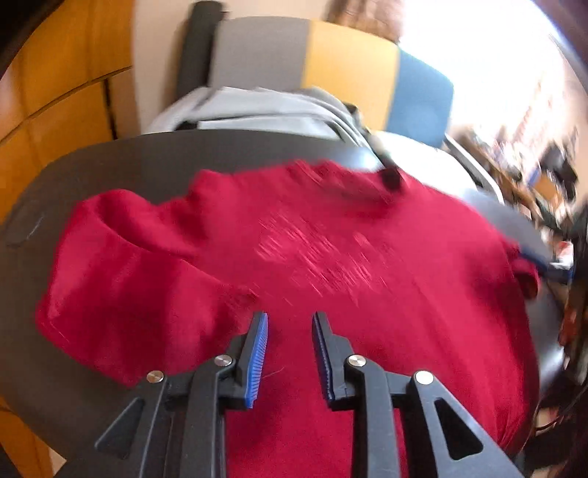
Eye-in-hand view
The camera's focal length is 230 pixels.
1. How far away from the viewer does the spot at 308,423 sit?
12.2 cm.
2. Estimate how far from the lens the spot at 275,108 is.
60.8 cm.
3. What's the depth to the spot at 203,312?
15.1 cm.
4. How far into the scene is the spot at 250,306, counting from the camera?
16.6 cm.
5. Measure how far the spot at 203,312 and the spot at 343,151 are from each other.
37.8 cm.
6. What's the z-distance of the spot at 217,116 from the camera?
58.0 cm.
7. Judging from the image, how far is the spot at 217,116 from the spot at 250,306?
65.7 cm.
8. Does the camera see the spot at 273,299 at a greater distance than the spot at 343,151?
No.
